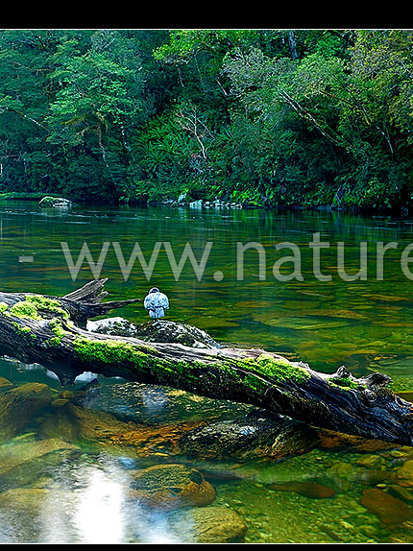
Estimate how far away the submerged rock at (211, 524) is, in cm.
287.9
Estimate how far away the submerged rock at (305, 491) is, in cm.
316.8
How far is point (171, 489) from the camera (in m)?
3.174
